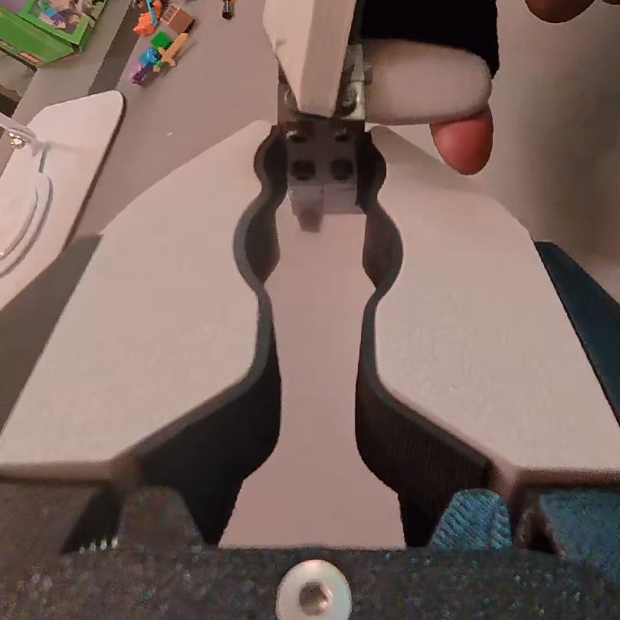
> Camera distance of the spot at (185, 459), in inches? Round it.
3 inches.
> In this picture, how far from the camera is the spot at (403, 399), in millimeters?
The camera is 73 millimeters from the spot at (403, 399).
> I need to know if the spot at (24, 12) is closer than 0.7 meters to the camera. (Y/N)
Y
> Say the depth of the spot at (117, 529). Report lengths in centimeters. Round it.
The camera is 6 centimeters from the spot at (117, 529).
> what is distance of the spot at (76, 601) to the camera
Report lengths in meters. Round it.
Around 0.06 meters.
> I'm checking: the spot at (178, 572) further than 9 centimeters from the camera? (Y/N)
N
